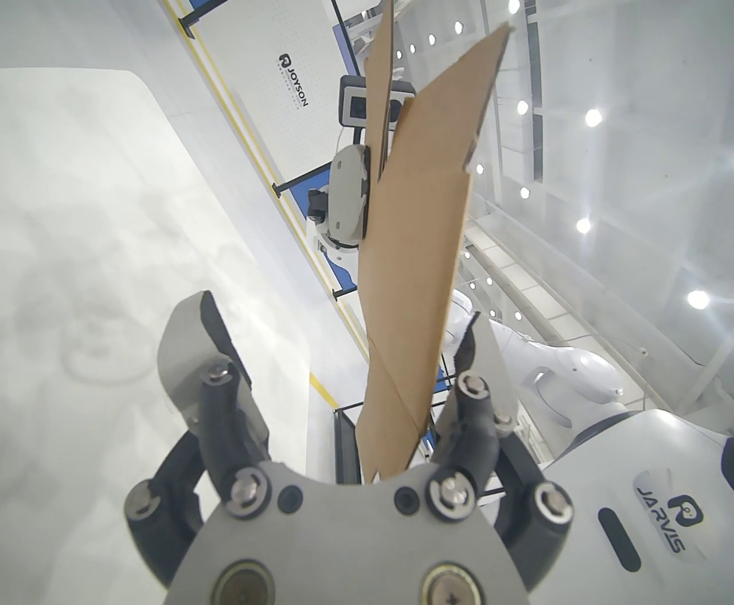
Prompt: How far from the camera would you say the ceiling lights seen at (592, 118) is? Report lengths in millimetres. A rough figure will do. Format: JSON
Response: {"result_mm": 3191}

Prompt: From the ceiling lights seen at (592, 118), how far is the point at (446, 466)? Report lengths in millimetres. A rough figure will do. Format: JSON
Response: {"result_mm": 4983}

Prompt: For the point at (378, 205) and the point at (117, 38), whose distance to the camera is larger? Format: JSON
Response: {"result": "point at (117, 38)"}

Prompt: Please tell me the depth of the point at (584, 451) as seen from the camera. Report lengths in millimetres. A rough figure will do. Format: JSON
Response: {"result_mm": 371}

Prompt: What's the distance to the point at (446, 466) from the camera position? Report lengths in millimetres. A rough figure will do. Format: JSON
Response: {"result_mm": 63}

